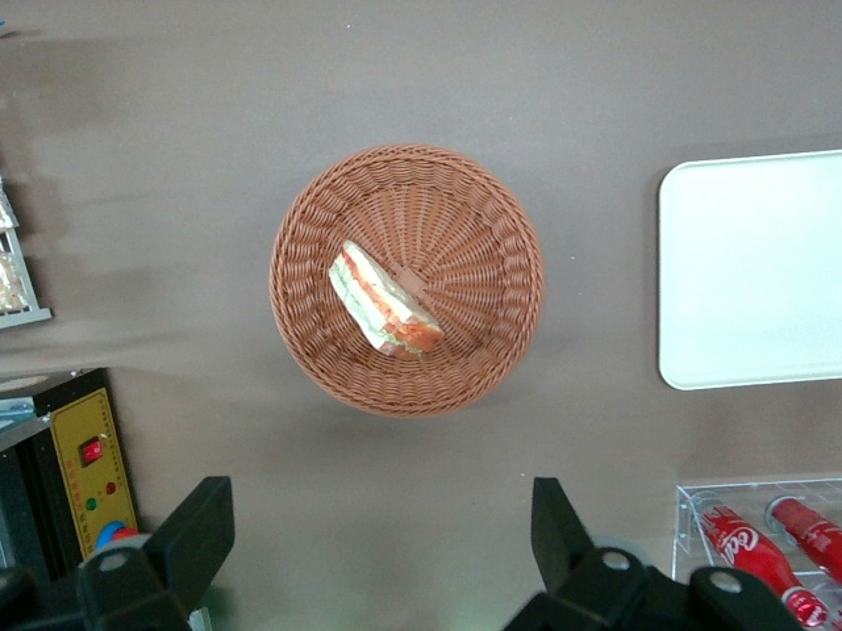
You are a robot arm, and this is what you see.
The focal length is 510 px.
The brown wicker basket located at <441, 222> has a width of 29.2 cm.
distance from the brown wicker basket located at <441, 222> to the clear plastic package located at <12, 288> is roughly 49.7 cm
